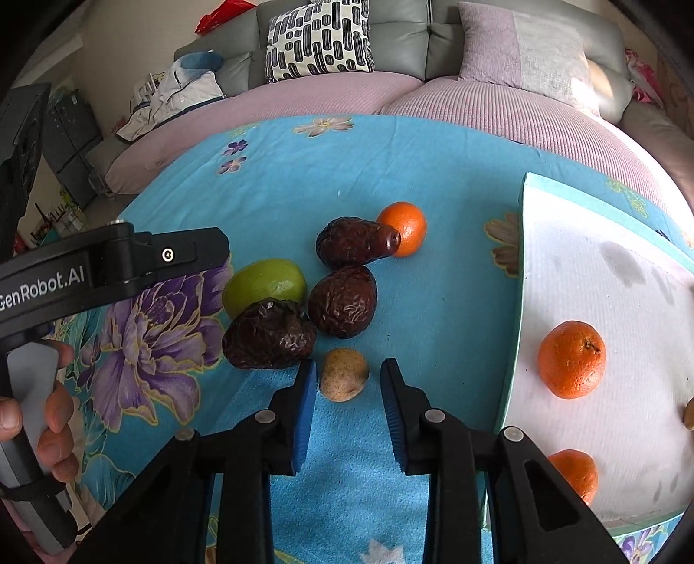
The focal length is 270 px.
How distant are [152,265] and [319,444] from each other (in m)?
0.108

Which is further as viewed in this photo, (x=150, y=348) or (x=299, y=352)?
(x=150, y=348)

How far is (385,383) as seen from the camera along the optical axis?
10.9 cm

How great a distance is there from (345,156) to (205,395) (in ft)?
0.845

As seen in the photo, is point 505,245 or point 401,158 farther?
point 401,158

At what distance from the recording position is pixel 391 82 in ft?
1.800

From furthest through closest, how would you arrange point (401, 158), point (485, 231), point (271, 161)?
point (271, 161), point (401, 158), point (485, 231)

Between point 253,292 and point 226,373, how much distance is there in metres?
0.054

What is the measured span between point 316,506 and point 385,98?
68.4 centimetres

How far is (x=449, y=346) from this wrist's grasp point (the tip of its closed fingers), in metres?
0.055

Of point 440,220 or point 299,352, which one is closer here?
point 299,352

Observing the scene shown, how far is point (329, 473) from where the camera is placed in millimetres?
107

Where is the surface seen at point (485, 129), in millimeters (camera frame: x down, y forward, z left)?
(-249, 293, -205)

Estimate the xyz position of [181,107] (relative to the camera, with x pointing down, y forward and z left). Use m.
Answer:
(-0.933, 0.861, 0.802)

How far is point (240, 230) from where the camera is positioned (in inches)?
8.51

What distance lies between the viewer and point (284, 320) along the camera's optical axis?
0.118 m

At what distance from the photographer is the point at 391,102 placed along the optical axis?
483mm

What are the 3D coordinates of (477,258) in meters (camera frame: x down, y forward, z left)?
(-0.027, 0.161, -0.088)

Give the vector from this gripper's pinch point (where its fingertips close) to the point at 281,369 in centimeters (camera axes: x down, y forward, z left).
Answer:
(0.3, 1.1, 3.7)

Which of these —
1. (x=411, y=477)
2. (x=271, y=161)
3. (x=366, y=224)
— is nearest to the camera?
(x=411, y=477)

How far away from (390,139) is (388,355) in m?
0.256

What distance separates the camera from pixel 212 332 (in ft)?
0.528

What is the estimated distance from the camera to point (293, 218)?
0.213 meters

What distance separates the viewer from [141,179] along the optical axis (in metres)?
0.764

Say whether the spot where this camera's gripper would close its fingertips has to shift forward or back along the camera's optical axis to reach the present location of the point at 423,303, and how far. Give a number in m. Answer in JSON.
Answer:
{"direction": "forward", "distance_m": 0.020}

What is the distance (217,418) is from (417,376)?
0.113 m

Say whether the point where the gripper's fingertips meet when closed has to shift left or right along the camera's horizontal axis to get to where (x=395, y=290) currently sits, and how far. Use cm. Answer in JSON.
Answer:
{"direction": "right", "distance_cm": 2.9}
